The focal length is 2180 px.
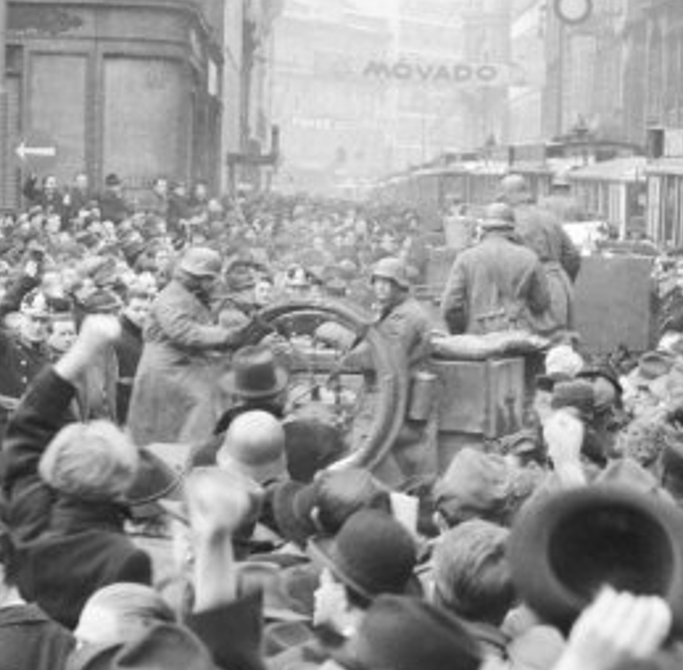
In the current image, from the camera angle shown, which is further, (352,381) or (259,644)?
(352,381)

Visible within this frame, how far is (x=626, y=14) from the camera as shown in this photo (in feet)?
252

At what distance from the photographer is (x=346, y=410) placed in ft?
38.5

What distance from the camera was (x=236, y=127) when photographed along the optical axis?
61.8 meters

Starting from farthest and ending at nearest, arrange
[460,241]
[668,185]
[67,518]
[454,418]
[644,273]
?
[668,185] > [460,241] > [644,273] > [454,418] > [67,518]

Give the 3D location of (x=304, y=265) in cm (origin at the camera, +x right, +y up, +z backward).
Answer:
(-37, 70, -2191)

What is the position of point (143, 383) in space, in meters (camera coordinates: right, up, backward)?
(-0.98, -0.24, -10.80)

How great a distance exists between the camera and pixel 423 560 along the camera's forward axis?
7304 millimetres

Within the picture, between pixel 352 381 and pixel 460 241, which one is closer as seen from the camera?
pixel 352 381

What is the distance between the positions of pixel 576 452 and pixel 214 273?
12.6 feet

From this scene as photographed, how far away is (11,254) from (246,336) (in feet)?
39.7

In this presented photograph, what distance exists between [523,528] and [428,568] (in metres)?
2.56

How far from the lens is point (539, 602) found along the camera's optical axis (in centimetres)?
387

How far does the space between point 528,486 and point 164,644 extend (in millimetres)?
3465

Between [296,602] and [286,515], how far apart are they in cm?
85

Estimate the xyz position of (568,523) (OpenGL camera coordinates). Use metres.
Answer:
(0.41, -0.34, -3.95)

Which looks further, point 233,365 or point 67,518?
point 233,365

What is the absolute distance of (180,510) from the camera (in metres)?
6.68

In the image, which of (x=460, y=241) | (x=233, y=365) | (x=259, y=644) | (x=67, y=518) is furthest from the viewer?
(x=460, y=241)

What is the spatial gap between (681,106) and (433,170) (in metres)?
16.6

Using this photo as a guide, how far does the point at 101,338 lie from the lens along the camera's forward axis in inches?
286

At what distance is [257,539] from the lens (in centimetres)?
760

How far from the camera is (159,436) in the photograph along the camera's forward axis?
426 inches
